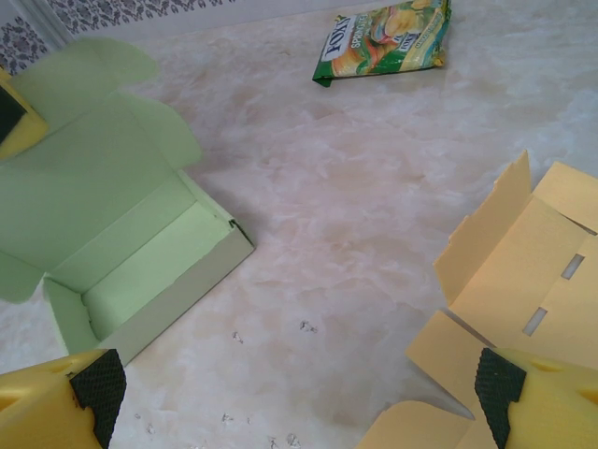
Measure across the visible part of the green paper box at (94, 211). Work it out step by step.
True size ≈ 19.5 cm
Edge pixels: (21, 74), (159, 333)
Size in the image = √((159 − 21)² + (333 − 74)²) = 293 px
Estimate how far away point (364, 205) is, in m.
0.307
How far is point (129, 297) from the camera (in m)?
0.321
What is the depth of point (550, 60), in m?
0.347
